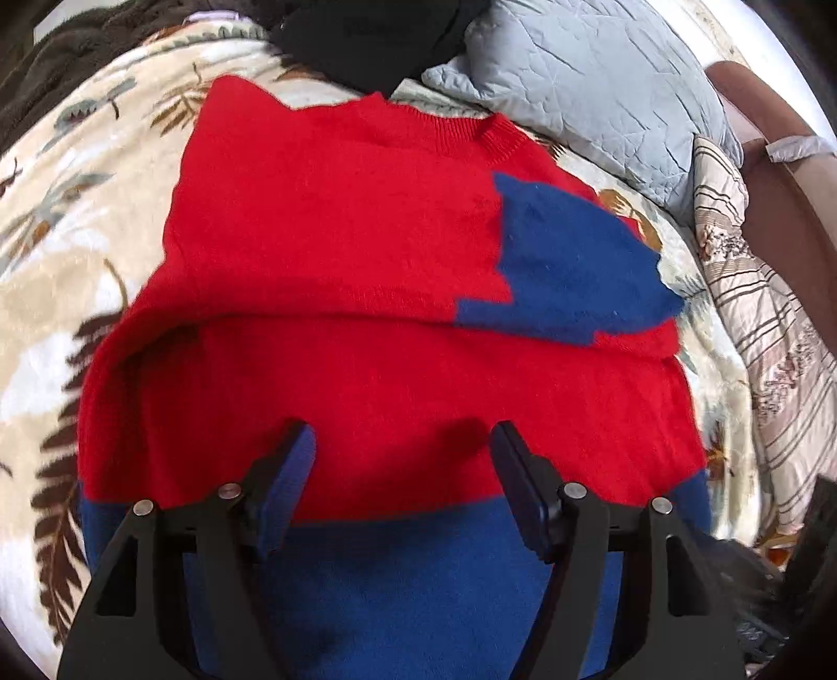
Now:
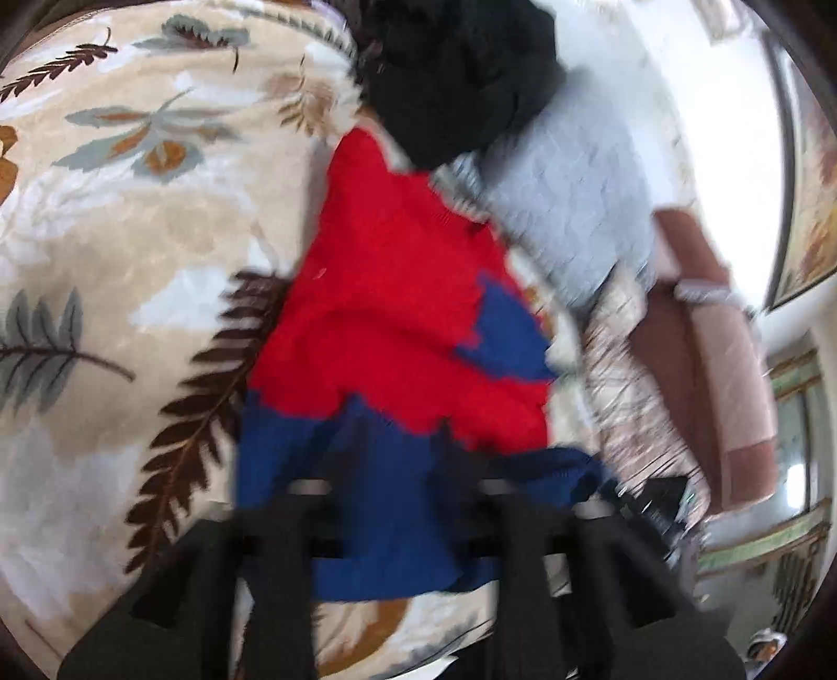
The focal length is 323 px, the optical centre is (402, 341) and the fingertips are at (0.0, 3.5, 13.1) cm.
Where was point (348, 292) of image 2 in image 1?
[198, 284]
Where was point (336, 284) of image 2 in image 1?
[174, 281]
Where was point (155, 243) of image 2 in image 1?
[0, 335]
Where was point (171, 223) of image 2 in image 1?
[11, 307]
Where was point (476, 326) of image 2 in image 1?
[506, 261]
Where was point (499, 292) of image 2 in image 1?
[553, 196]
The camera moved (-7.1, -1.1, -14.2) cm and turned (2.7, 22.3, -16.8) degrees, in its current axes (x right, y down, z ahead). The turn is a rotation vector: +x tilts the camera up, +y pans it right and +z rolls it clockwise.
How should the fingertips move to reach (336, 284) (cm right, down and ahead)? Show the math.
Same point in image 1: (174, 281)
Lens distortion: too large to triangulate
Estimated depth ≈ 20.4 cm
Right of the camera ≈ -4.3 cm
Down from the camera ≈ -3.7 cm
Offset = (right, down, depth) − fingertips = (-4.3, -3.7, 20.4) − (0.0, 3.5, 13.1) = (-4.3, -7.2, 7.3) cm
Would closing now pinch that exact spot? no
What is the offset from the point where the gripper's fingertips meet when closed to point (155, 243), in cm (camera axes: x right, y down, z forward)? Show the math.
Same point in image 1: (0, 335)
Lens distortion: too large to triangulate
Estimated depth ≈ 12.5 cm
Right of the camera ≈ -12.8 cm
Down from the camera ≈ -5.1 cm
Offset = (right, down, depth) − fingertips = (-12.8, -5.1, 12.5) − (0.0, 3.5, 13.1) = (-12.8, -8.6, -0.6) cm
Would closing now pinch that exact spot? no
